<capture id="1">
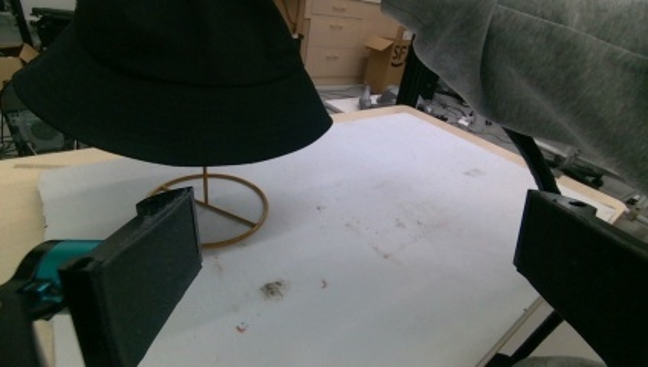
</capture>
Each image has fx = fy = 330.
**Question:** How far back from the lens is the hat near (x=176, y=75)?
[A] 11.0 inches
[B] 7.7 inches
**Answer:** A

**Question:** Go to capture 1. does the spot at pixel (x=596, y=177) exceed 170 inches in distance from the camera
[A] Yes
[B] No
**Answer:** B

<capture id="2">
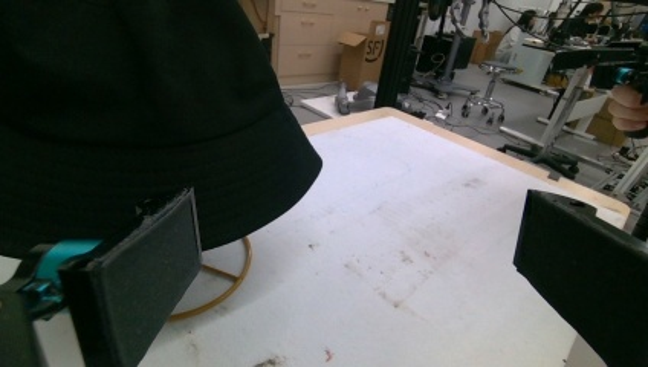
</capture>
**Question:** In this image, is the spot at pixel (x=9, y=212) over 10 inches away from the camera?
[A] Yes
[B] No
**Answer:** B

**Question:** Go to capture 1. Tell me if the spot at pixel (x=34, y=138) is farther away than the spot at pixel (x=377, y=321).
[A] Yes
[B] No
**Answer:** A

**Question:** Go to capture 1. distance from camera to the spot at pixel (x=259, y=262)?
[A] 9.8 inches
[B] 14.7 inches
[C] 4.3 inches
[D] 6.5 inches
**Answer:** B

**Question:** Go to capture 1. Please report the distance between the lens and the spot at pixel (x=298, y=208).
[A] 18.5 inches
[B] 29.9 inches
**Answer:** A

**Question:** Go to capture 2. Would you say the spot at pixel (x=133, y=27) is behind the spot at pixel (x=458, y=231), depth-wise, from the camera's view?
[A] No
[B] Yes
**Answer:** A

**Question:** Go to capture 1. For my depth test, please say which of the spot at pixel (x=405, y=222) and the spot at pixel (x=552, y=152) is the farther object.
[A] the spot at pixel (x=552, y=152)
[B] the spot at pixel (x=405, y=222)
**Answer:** A

